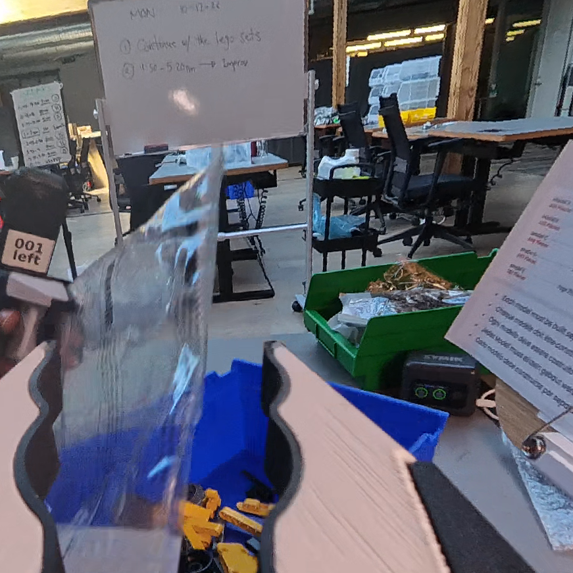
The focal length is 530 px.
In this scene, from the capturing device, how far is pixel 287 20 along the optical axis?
8.373 ft

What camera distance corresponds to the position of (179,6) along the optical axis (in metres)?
2.424

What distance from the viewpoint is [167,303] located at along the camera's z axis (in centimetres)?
19.7

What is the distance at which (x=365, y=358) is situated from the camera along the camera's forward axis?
661 millimetres

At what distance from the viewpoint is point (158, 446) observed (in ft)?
0.592

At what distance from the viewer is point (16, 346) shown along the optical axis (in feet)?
1.121

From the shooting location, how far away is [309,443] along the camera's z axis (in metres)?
0.097

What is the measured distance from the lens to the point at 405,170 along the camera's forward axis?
3802 millimetres
